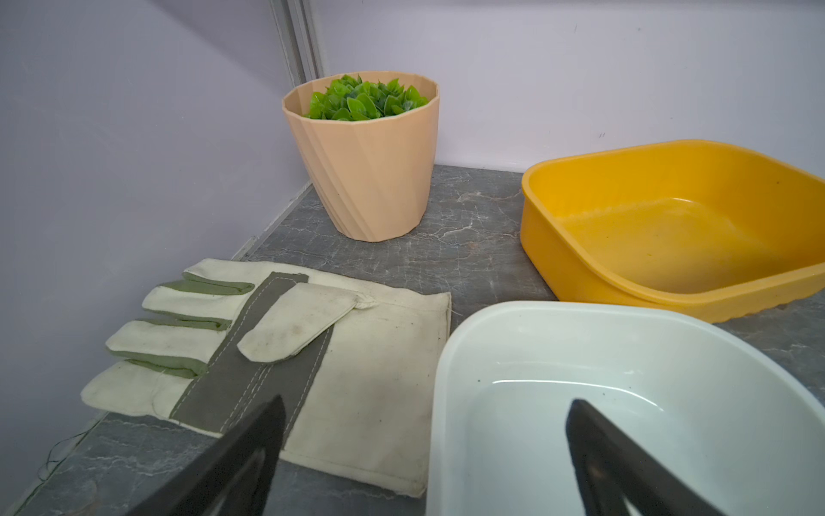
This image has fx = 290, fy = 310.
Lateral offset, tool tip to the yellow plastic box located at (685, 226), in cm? Right 28 cm.
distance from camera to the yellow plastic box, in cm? 30 cm.
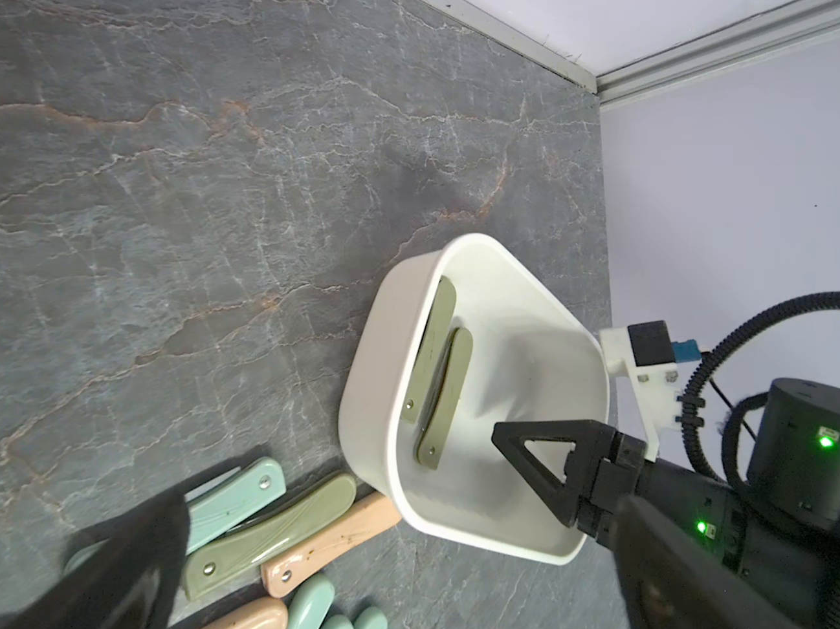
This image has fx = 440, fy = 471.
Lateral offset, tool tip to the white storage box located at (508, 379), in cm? Right 10 cm.
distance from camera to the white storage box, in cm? 36 cm.
